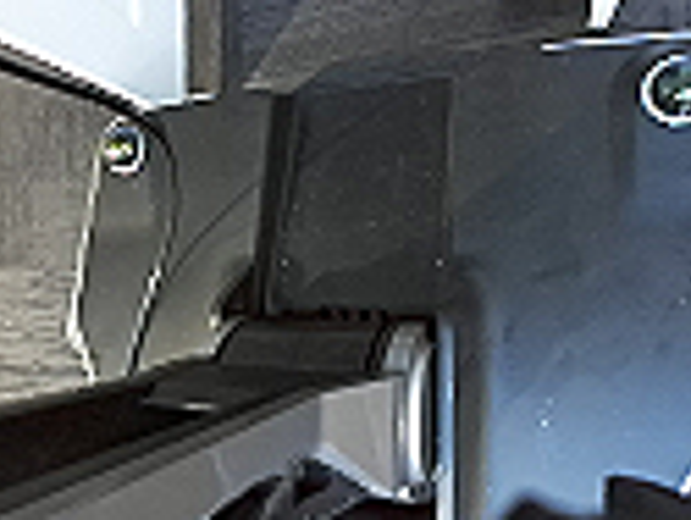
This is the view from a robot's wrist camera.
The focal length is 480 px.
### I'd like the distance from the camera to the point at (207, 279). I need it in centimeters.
51.0

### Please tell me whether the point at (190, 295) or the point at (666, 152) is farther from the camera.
point at (190, 295)

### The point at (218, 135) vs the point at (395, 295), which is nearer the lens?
point at (395, 295)

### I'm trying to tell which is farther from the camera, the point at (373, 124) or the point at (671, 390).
point at (373, 124)

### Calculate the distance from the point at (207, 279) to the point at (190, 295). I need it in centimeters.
2.5

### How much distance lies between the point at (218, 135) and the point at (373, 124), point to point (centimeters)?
17.0

